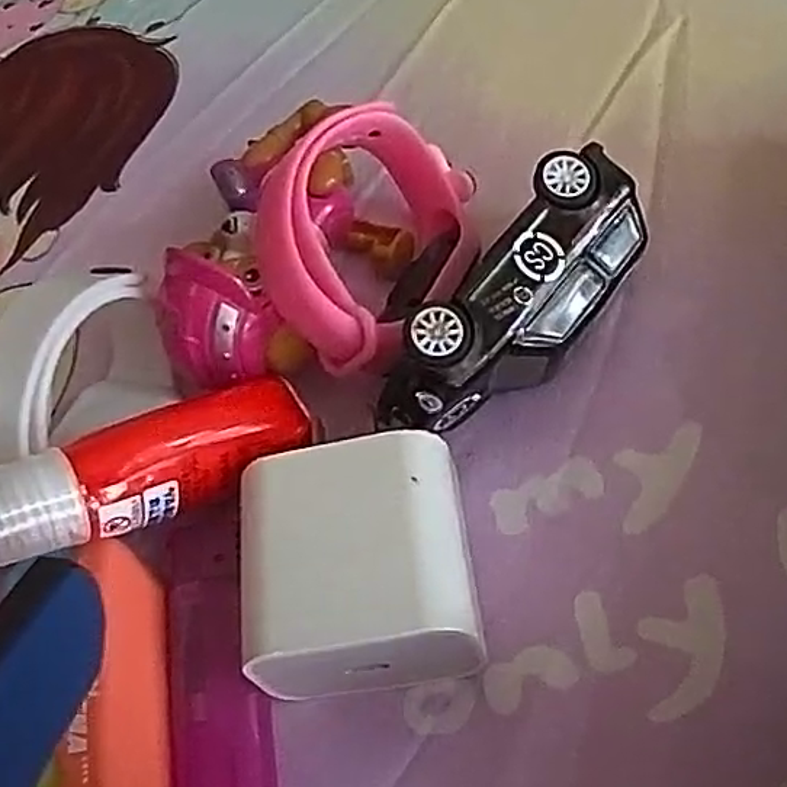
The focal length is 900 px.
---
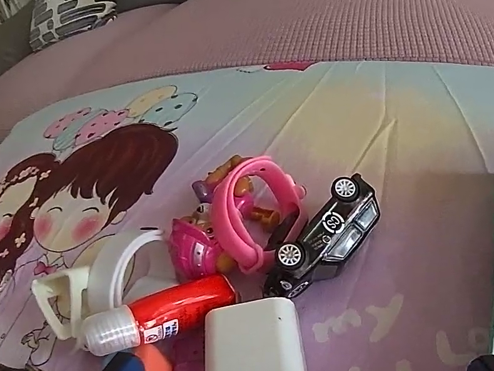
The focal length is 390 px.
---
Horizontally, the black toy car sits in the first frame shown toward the right.
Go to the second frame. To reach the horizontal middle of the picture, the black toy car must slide left.
